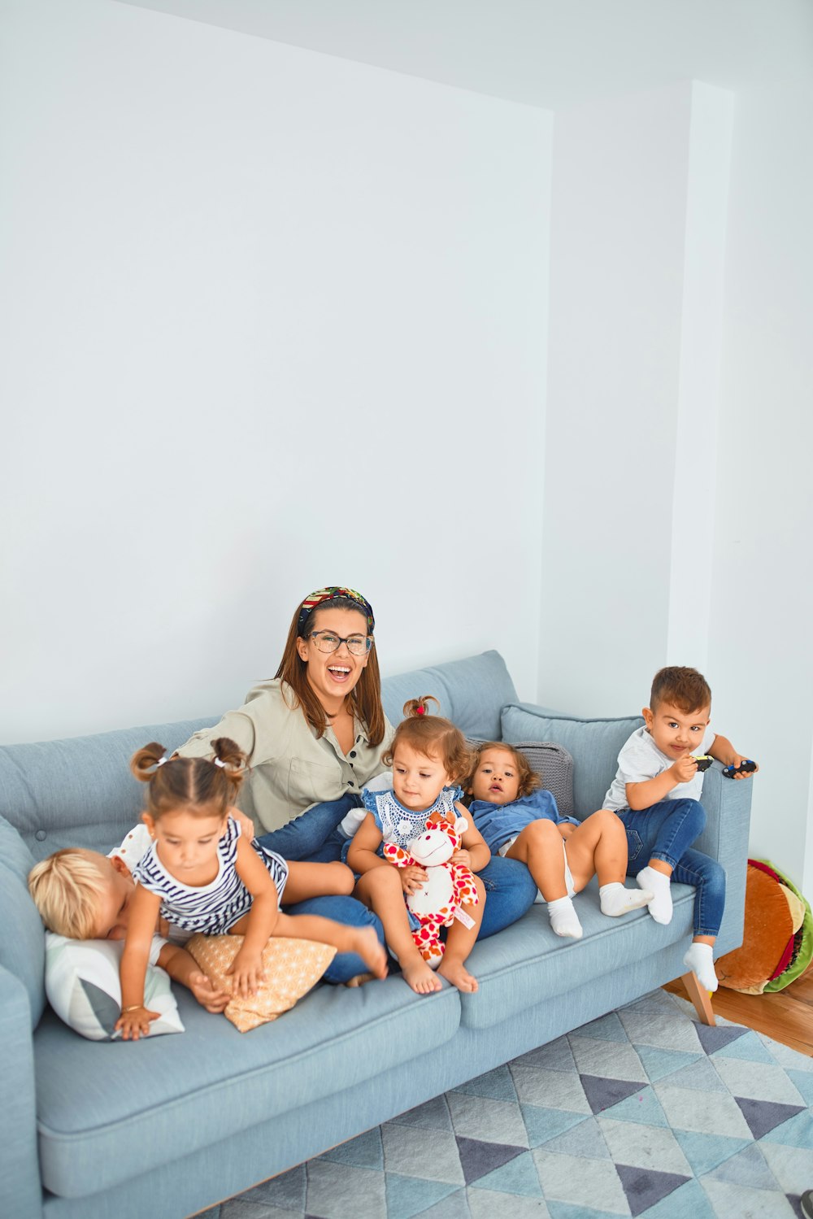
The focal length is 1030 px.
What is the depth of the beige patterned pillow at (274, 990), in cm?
199.3
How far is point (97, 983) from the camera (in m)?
1.856
